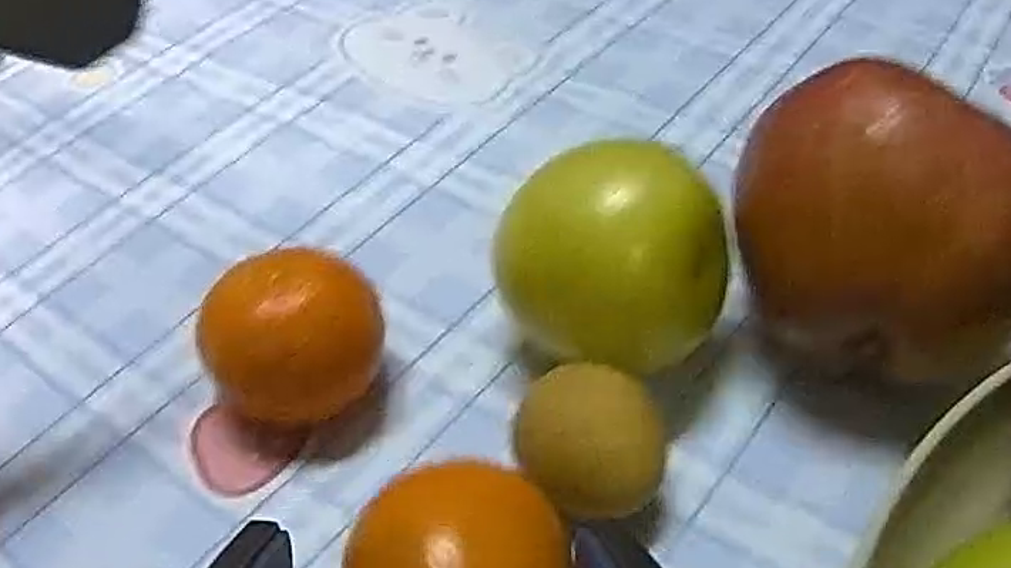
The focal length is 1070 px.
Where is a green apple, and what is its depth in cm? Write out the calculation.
Position in the image: (613, 256)
Opposite edges: (493, 243), (731, 269)
Size in the image = sqrt((731 - 493)^2 + (269 - 243)^2) = 239 px
True size: about 4.6 cm
Distance from the camera = focal length * true size / size in the image = 1070 * 4.6 / 239 = 20.6 cm
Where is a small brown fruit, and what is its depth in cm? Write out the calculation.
Position in the image: (591, 442)
Opposite edges: (513, 442), (668, 442)
Size in the image = 668 - 513 = 155 px
True size: about 2.7 cm
Distance from the camera = focal length * true size / size in the image = 1070 * 2.7 / 155 = 18.6 cm
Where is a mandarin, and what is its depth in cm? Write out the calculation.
Position in the image: (292, 338)
Opposite edges: (237, 422), (346, 260)
Size in the image = sqrt((346 - 237)^2 + (422 - 260)^2) = 195 px
True size: about 3.8 cm
Distance from the camera = focal length * true size / size in the image = 1070 * 3.8 / 195 = 20.9 cm
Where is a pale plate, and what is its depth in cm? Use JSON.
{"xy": [904, 527], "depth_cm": 15.7}
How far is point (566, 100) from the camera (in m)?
0.297
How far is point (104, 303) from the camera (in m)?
0.245
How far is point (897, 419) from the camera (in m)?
0.201
